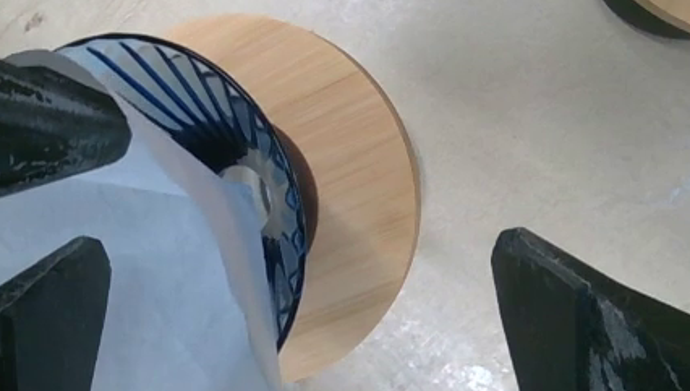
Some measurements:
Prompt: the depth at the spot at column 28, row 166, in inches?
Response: About 4.5 in from the camera.

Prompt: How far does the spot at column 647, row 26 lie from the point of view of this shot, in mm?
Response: Somewhere near 311 mm.

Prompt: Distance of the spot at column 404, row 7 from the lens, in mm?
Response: That's 343 mm.

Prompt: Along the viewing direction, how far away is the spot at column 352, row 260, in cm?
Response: Roughly 21.5 cm from the viewpoint.

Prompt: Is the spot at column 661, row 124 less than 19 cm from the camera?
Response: no

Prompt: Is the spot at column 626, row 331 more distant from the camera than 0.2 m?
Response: no

